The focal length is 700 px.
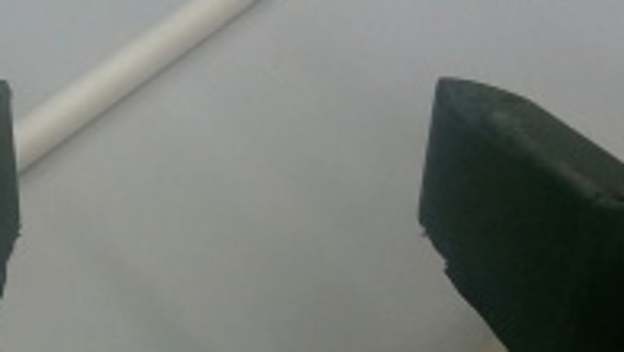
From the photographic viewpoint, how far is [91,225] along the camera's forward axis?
182 millimetres

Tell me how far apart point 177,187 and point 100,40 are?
0.06m

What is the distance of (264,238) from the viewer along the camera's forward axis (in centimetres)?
19.2

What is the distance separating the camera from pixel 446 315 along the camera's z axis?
195mm

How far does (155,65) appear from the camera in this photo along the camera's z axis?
0.20m

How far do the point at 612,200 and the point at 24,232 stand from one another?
0.477ft

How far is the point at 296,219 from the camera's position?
0.20 metres

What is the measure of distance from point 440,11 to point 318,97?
5.8 cm

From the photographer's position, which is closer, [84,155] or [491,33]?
[84,155]

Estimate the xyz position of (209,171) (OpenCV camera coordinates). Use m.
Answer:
(-0.030, -0.001, 0.197)

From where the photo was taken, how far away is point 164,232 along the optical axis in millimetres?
186

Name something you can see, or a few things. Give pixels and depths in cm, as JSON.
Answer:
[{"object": "white pen", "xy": [164, 40], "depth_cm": 20.5}]

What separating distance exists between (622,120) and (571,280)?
0.17 meters

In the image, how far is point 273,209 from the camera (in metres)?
0.20

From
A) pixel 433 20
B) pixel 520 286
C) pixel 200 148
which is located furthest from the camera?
pixel 433 20

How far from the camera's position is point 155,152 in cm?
19.6

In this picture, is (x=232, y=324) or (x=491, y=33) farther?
(x=491, y=33)

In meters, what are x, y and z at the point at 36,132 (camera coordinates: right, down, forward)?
(-0.075, -0.012, 0.181)
